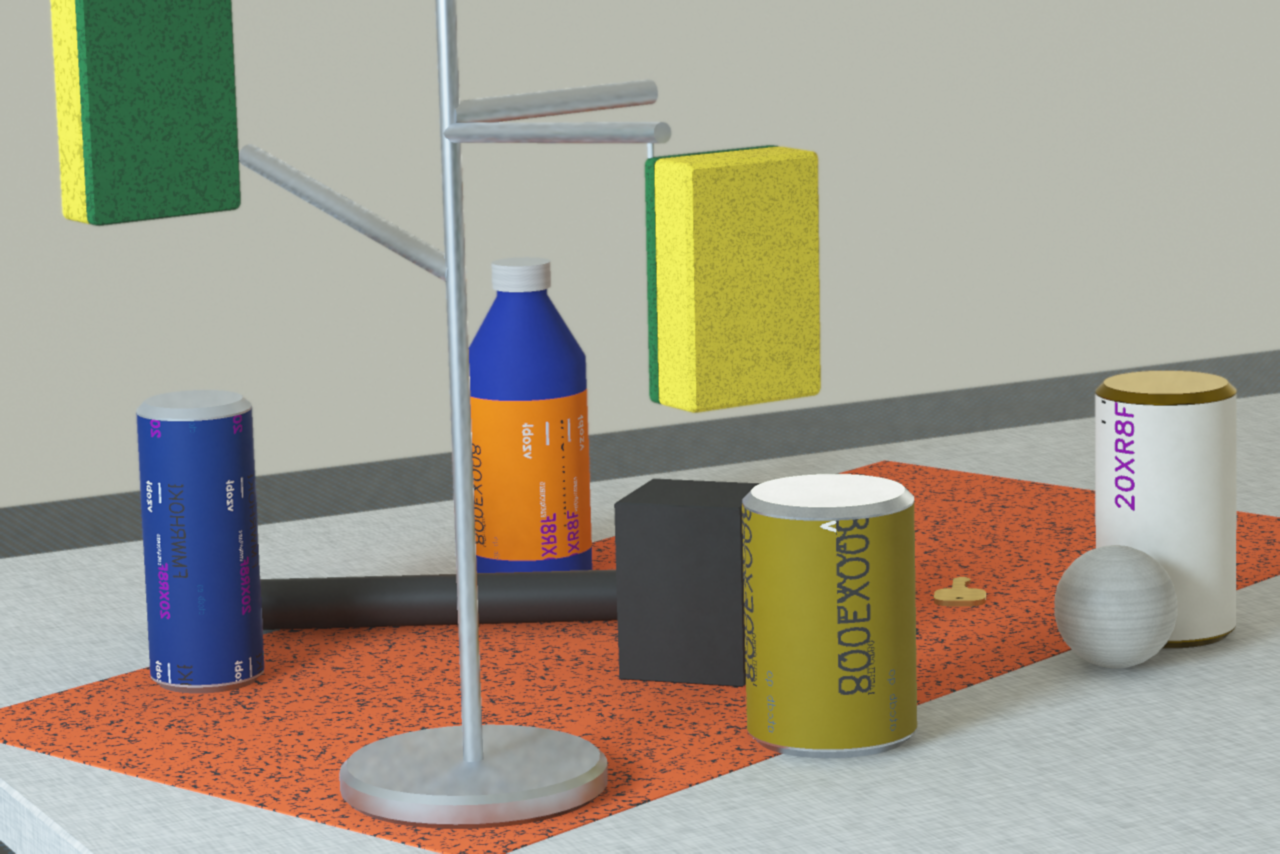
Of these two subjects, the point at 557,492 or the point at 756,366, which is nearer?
the point at 756,366

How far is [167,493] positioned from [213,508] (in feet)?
0.072

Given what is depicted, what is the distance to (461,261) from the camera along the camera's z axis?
5.178 feet

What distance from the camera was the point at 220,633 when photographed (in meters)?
1.784

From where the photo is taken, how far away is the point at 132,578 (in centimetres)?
202.4

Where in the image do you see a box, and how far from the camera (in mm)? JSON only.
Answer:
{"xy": [681, 582], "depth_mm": 1775}

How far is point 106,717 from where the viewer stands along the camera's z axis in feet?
5.758

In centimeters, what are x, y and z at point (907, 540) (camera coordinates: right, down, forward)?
(11.4, 4.8, 165.7)

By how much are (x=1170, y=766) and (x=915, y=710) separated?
0.115 metres

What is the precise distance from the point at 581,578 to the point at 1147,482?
28.2 cm

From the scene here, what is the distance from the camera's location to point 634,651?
5.872 ft

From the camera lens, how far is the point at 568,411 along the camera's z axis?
196.5cm

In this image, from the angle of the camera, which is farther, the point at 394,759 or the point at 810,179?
the point at 394,759

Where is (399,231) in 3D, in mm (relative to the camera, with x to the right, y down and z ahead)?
(-100, -81, 1612)

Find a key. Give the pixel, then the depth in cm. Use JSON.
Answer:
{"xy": [960, 594], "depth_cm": 192.6}

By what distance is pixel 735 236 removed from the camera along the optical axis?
4.745ft

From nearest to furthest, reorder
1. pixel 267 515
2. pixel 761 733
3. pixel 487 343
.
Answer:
pixel 761 733, pixel 487 343, pixel 267 515

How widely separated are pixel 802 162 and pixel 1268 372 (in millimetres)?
5953

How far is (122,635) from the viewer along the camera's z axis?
6.254 feet
